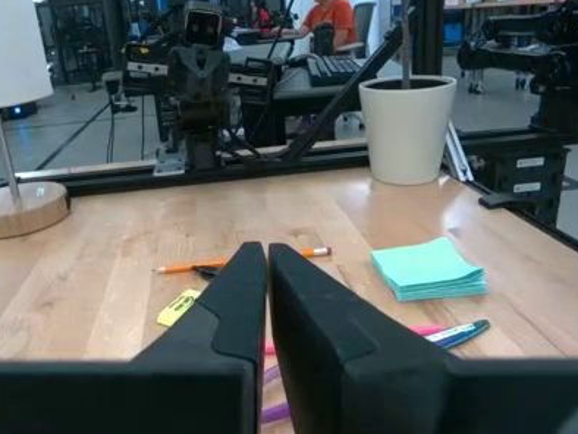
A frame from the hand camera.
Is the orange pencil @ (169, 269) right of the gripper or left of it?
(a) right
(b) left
b
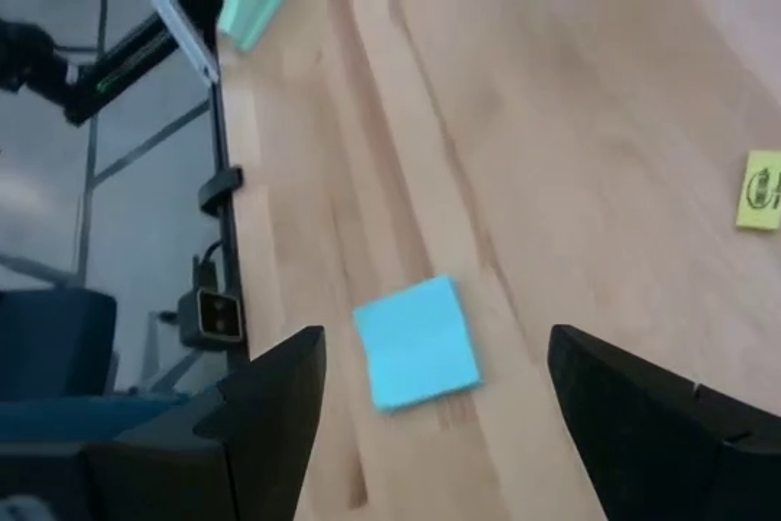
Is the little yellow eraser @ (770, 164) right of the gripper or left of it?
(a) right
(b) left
a
